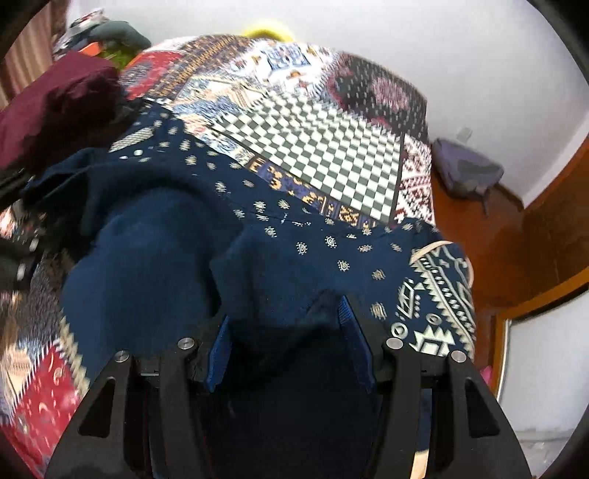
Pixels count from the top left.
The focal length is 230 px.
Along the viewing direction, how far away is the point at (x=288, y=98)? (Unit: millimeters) 347 mm.
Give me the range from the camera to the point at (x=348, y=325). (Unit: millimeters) 98 mm.
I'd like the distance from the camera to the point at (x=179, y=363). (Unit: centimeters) 6.3 cm.
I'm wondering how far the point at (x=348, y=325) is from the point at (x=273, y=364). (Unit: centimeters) 4.2 cm.
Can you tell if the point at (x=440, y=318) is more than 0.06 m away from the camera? Yes.
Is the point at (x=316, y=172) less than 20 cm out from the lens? No.
